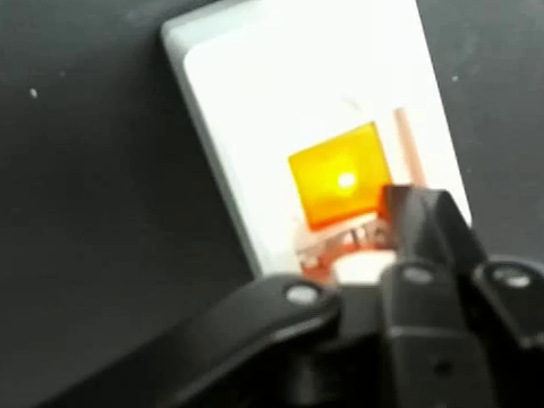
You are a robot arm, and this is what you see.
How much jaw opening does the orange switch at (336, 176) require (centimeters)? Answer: Approximately 2.1 centimeters
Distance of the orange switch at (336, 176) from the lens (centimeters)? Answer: Approximately 18.4 centimeters
